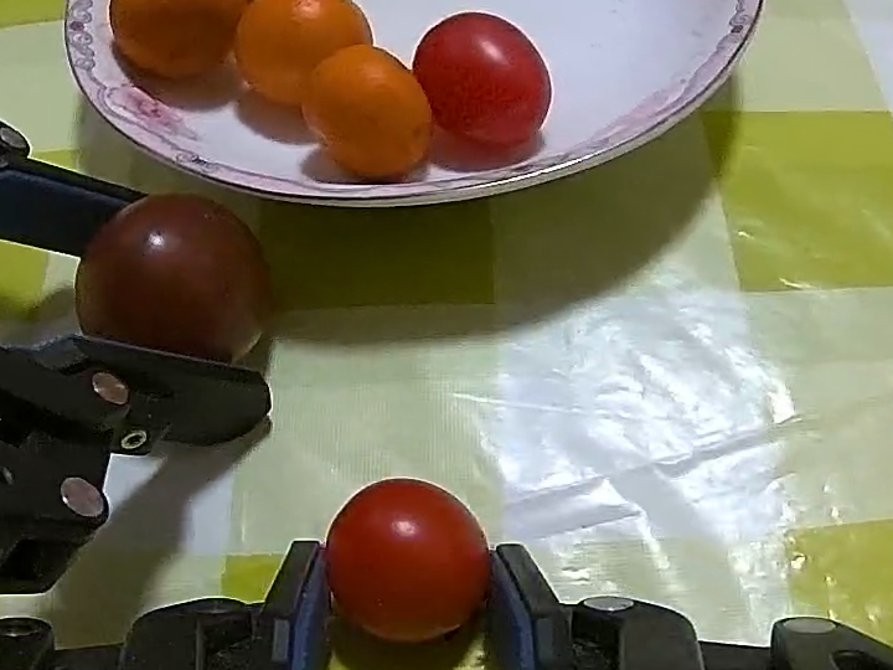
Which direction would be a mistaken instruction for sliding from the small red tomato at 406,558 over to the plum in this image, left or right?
Right
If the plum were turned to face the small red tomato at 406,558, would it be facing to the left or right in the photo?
Right
